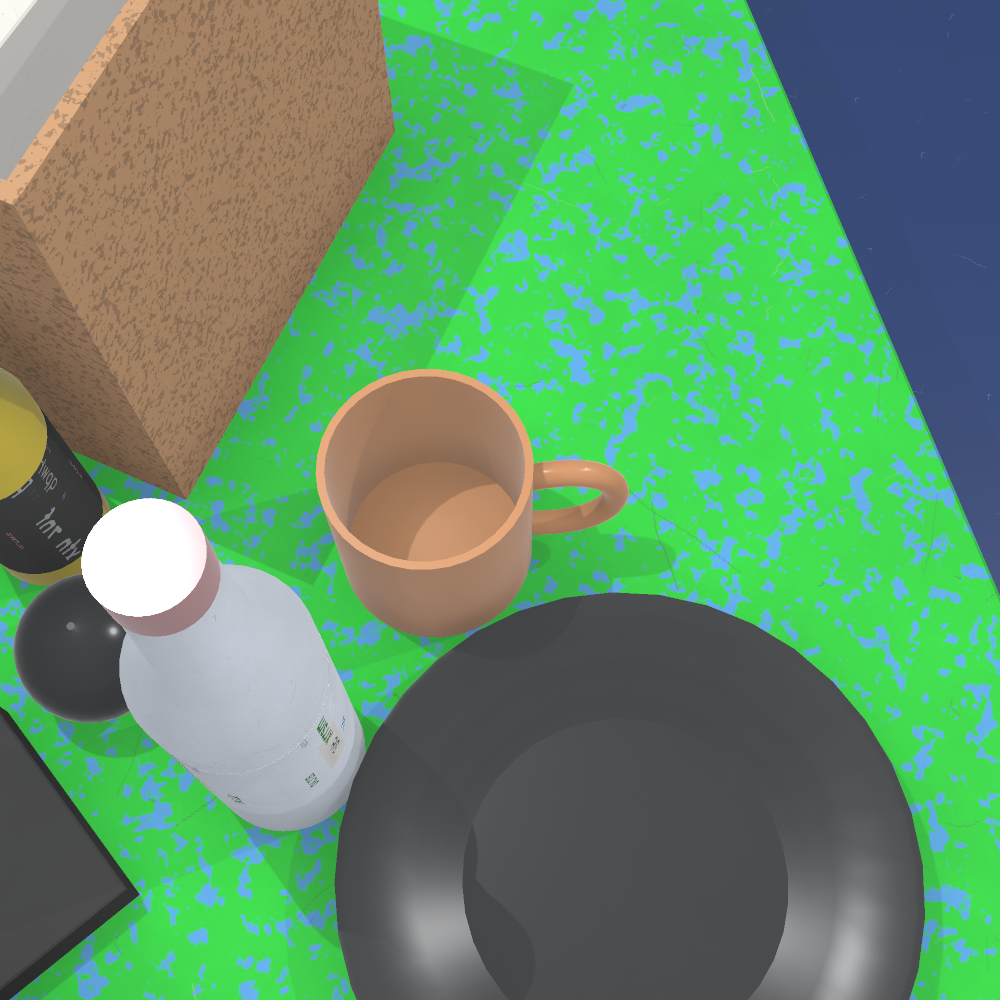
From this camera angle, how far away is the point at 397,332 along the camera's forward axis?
62.7 centimetres

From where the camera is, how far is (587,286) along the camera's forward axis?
63.4 centimetres

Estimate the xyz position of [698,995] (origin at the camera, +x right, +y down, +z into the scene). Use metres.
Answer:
(0.072, 0.179, 0.522)

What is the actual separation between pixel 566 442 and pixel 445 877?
7.30 inches

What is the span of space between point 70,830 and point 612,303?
1.017ft

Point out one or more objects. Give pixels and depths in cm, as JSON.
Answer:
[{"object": "bottle", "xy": [224, 668], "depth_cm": 39.1}]

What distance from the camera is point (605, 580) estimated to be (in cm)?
58.4

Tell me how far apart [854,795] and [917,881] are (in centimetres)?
3.7

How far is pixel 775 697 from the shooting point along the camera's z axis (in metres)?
0.550

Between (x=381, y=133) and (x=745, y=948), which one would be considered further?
(x=381, y=133)

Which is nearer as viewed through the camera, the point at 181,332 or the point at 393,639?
the point at 181,332

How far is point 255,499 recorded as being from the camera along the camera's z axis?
599mm

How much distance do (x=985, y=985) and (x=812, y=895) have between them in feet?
0.228

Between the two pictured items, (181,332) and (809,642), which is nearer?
(181,332)

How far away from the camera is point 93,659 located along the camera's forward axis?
20.48 inches

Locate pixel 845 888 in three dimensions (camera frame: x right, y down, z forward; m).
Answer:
(0.126, 0.142, 0.527)

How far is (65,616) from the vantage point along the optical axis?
1.715 ft

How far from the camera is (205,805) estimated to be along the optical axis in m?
0.553
